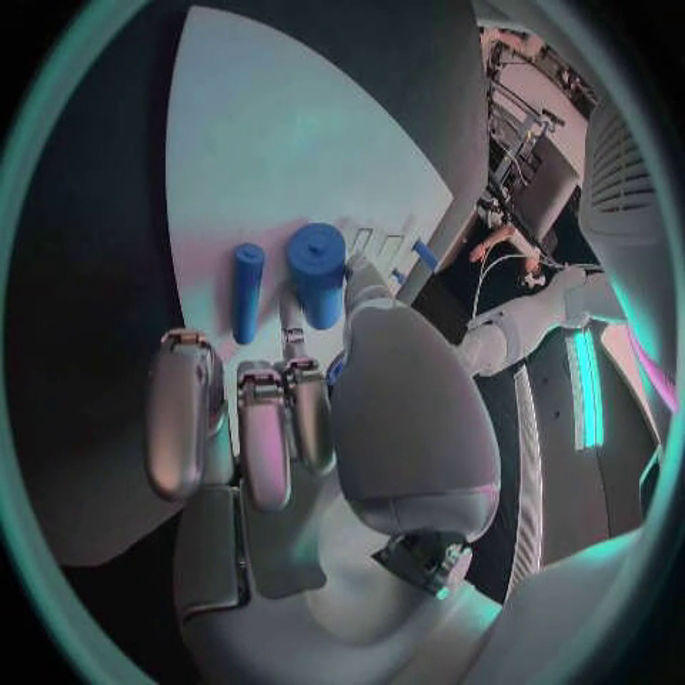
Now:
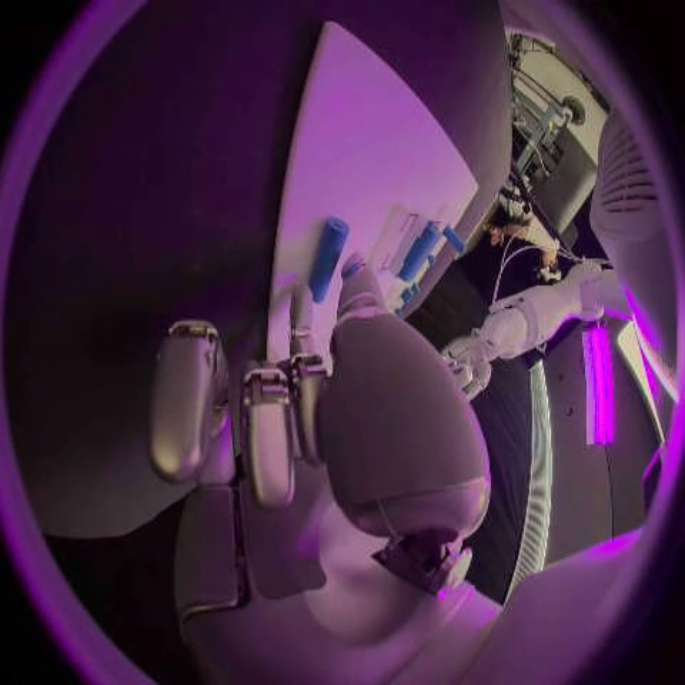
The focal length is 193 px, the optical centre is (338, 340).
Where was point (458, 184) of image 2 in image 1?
[429, 195]
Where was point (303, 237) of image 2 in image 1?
[211, 272]
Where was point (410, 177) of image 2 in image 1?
[360, 185]
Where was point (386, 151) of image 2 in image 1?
[316, 152]
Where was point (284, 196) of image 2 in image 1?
[172, 227]
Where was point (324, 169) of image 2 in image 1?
[221, 184]
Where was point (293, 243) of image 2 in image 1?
[198, 280]
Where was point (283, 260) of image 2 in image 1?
[190, 301]
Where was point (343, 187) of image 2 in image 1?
[256, 203]
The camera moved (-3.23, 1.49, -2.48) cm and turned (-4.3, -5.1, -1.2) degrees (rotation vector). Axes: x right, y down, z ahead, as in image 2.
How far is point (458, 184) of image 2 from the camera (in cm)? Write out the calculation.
Same point in image 1: (429, 195)
Lens distortion: too large to triangulate
Depth by eye ≈ 20.1 cm
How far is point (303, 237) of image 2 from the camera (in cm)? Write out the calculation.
Same point in image 1: (211, 272)
Lens distortion: too large to triangulate
Depth by eye ≈ 10.6 cm
